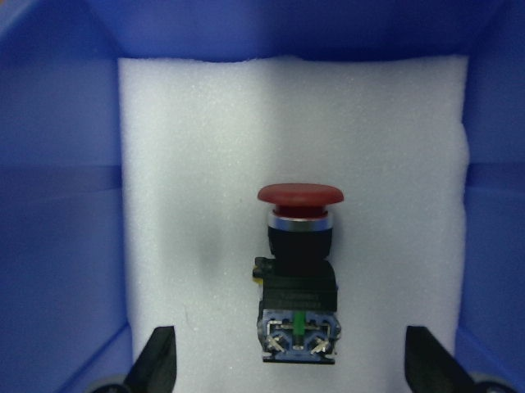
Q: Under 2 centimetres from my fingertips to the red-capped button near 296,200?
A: no
